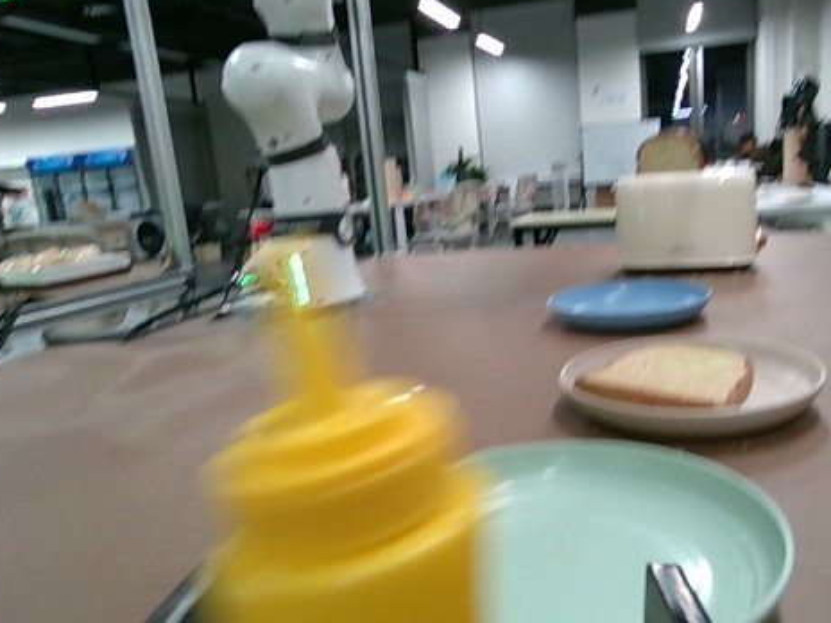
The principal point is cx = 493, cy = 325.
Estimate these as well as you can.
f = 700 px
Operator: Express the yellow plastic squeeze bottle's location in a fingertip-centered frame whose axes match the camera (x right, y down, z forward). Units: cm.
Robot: (-0.9, -2.6, -7.1)
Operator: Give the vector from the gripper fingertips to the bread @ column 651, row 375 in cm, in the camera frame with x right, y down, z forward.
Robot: (13.2, -2.1, 37.2)
